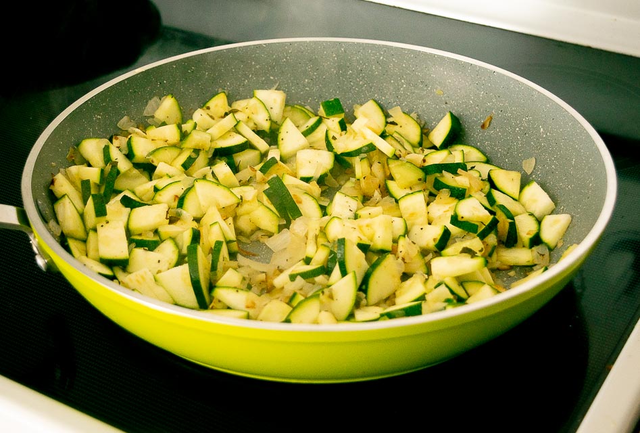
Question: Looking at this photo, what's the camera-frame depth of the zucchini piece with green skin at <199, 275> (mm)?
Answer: I'd say 433 millimetres.

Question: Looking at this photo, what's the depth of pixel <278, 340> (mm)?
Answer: I'd say 368 millimetres.

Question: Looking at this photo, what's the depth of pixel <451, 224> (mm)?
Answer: I'd say 473 millimetres.

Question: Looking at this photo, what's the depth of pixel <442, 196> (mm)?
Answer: I'd say 500 millimetres.

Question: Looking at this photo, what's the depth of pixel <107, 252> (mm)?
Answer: I'd say 448 millimetres.

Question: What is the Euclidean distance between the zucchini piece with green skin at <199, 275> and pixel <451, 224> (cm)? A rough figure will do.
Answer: About 13 centimetres, straight-line.

